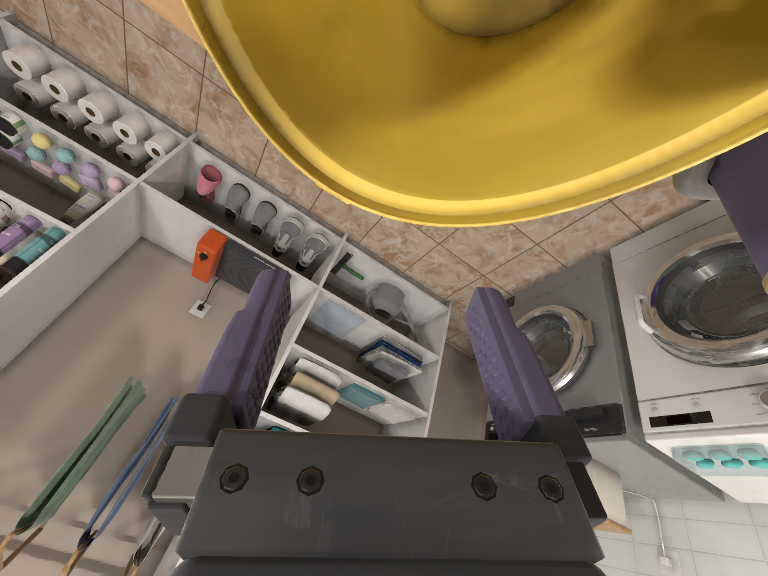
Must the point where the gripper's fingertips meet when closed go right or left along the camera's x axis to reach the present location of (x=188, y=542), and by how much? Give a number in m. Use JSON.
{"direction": "left", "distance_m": 0.029}

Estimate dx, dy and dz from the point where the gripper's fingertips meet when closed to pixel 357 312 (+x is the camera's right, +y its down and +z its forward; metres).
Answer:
(-0.134, 0.122, 1.586)

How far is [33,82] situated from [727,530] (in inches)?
130.35

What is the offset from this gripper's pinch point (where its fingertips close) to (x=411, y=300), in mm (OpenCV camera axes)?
(171, 75, 1960)

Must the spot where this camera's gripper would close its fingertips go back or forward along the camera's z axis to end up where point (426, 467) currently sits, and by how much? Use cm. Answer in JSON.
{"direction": "back", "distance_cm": 6.7}

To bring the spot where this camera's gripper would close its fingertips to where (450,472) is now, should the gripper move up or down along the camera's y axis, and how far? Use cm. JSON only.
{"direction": "down", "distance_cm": 3.2}

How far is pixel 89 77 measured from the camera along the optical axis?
1481mm

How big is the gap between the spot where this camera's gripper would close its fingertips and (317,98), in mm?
155

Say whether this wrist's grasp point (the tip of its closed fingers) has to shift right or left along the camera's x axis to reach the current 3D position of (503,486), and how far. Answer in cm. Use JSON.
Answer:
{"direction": "right", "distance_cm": 2.3}

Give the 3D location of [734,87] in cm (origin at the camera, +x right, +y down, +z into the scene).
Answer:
(14.7, -8.4, 14.2)

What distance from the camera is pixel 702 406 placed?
93.3 centimetres

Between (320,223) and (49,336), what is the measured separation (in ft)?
4.117

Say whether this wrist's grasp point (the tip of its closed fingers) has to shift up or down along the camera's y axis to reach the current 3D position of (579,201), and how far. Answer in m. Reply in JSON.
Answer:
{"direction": "up", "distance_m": 0.048}

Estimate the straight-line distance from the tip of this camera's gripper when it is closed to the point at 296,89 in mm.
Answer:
151

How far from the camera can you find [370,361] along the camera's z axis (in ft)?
6.241

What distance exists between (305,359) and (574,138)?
143.5 centimetres

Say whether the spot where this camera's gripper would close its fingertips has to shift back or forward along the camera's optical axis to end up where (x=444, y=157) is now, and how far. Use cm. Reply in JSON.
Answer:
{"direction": "forward", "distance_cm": 10.4}

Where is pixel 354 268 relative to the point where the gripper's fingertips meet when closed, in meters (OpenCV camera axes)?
(-0.174, -0.118, 1.870)

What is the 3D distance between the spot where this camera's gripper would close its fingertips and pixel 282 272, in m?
0.038

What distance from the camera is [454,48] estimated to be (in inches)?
12.93
